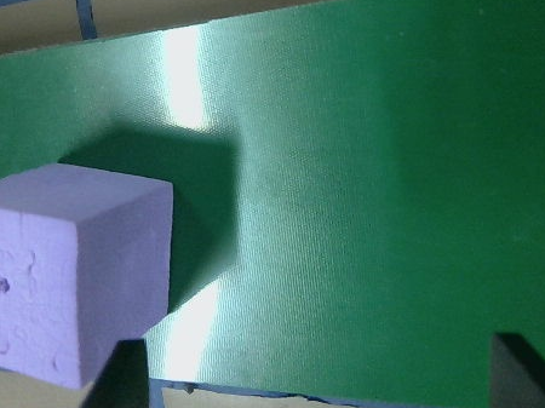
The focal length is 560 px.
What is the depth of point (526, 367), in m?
0.125
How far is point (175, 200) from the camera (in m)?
0.229
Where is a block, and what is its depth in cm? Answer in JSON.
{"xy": [56, 250], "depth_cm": 18.1}
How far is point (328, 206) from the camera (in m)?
0.206
